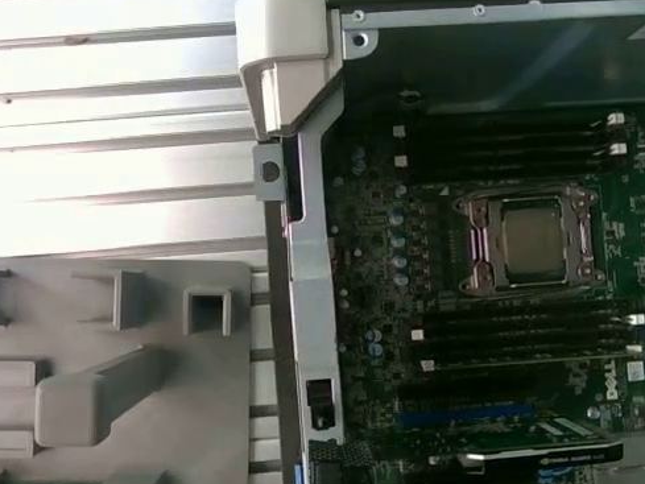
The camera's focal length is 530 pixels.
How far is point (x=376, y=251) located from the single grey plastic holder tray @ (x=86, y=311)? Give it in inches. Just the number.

8.1

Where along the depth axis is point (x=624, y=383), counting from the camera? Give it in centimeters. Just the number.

36.1

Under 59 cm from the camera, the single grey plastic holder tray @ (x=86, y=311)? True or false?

True.

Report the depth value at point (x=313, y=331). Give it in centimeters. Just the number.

20.3

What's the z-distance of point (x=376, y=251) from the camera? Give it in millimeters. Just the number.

359

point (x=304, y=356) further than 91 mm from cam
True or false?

True.

